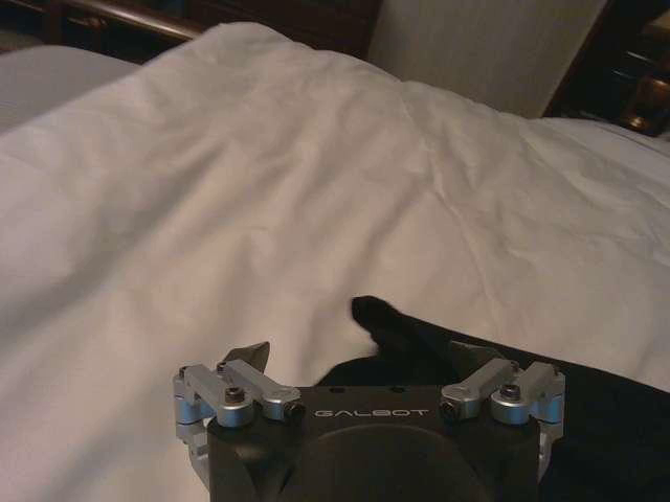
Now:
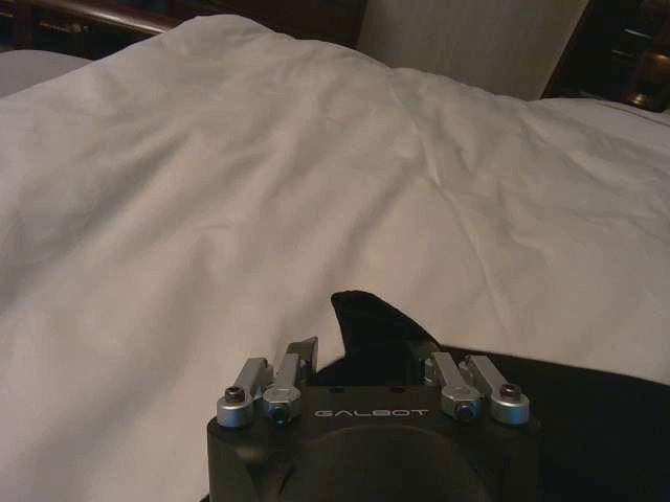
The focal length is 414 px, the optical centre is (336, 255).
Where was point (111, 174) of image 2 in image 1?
[167, 177]
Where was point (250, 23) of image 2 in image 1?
[269, 32]
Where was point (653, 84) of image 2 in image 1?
[651, 108]
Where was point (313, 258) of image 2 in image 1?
[337, 259]
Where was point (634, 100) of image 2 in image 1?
[633, 122]
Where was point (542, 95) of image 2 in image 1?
[545, 111]
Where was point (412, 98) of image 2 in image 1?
[422, 114]
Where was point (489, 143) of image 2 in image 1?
[491, 161]
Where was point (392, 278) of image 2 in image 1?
[403, 280]
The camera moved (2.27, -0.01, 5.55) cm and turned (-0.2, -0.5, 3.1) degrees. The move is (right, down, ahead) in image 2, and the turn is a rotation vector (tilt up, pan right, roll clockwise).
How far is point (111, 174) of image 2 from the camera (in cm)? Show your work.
Same point in image 1: (167, 177)
Lens distortion: small
Without the rotation = (167, 177) rotated by (0.2, 0.5, -3.1) degrees = (167, 185)
Disparity in x = 167 - 111 = 56 px
Pixels from centre = 167 - 336 = -169 px
Depth = (focal length * move right - pixels from centre * move ahead) / disparity = (414 * 2.27 - (-169) * 5.55) / 56 = (939.78 - (-937.95)) / 56 = 1877.73 / 56 = 33.5 cm
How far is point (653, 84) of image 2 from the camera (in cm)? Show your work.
Same point in image 1: (651, 108)
Lens distortion: small
Without the rotation = (651, 108) rotated by (0.2, 0.5, -3.1) degrees = (649, 88)
Disparity in x = 649 - 653 = -4 px, too small to triangulate
Depth ~ 193.0 cm
